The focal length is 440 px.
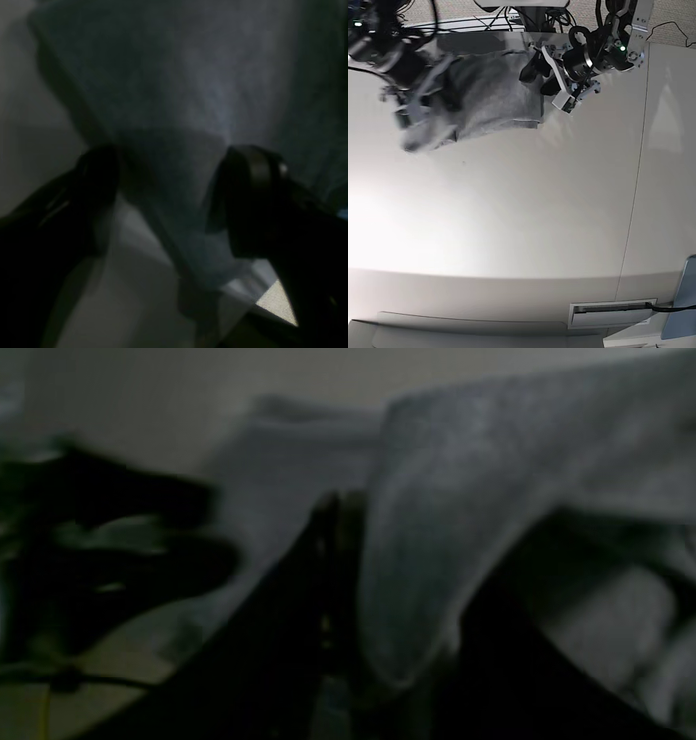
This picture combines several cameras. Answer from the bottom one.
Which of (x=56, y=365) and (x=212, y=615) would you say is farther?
(x=56, y=365)

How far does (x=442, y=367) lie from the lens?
253 mm

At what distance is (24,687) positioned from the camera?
1.049 feet

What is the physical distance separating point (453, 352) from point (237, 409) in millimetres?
144

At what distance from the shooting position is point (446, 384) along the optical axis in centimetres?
25.2

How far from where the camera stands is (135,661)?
29.6 centimetres

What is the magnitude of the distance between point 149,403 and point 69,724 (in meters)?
0.228

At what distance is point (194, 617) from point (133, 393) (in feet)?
0.561

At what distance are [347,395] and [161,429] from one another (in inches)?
5.38

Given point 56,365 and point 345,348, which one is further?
point 56,365

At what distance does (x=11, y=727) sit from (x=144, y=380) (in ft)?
0.865

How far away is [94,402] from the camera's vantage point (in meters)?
0.338

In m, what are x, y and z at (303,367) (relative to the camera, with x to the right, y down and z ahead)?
(-0.028, -0.112, 0.285)

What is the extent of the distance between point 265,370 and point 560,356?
0.594ft

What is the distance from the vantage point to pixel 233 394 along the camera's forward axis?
11.81 inches

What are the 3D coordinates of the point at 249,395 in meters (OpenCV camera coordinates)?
(-0.064, -0.097, 0.296)

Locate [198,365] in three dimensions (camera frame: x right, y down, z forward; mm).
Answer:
(-102, -123, 312)

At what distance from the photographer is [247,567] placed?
274 millimetres

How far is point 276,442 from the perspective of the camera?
0.910 feet

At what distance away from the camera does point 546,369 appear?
0.236 m
